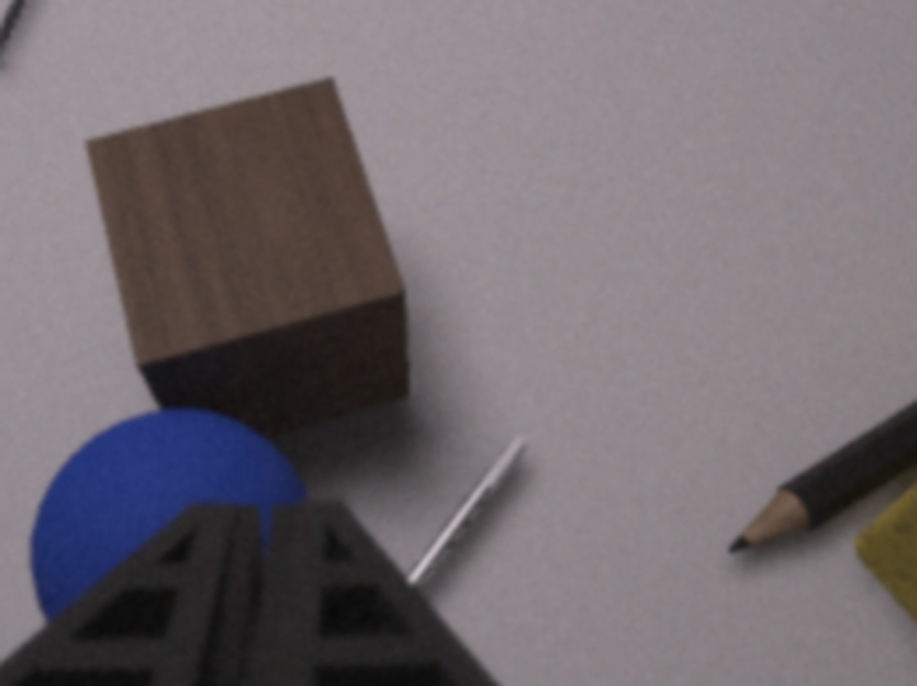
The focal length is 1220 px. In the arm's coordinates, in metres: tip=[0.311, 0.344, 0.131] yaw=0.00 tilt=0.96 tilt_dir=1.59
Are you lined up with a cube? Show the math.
Cube: pixel (253, 260)
Where the gripper would land if it went straight down: (326, 675)
Offset right in the picture ≈ -0.008 m
Offset up in the picture ≈ 0.056 m
Picture right, in the arm's axes = (cos(yaw), sin(yaw)) = (cos(0.00), sin(0.00)) = (1.000, 0.000)
Picture up, in the arm's axes = (-sin(yaw), cos(yaw)) = (0.000, 1.000)
Move = offset right × picture right + offset up × picture up = -0.008 × (1.000, 0.000) + 0.056 × (0.000, 1.000) = (-0.008, 0.056) m
Goal = tip + move = (0.311, 0.344) + (-0.008, 0.056) = (0.303, 0.400) m
Length of the move = √((-0.008)² + 0.056²) = 0.057 m
Lined up (within 0.02 m)? 0.057 ≥ 0.02, so no
